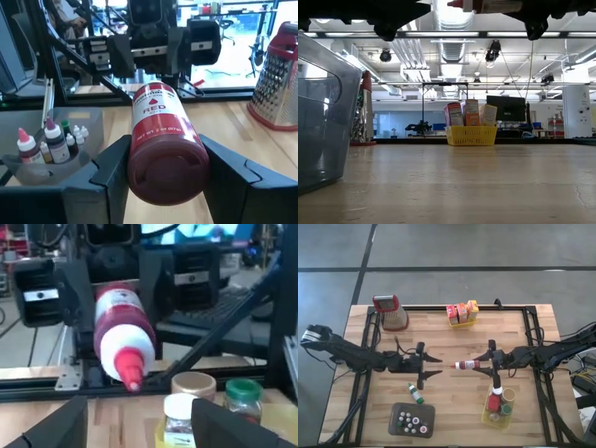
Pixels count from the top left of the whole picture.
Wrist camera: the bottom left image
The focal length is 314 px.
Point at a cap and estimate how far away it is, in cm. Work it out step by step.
Location: (131, 375)
Edge pixels: (117, 369), (143, 369)
Span in pixels = 143 - 117 = 26 px
Physical span ≈ 1.2 cm
Depth = focal length * physical span / span in pixels = 314 * 1.2 / 26 = 14.5 cm
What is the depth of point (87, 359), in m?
0.612
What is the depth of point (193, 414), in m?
0.106
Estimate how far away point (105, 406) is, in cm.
59.8
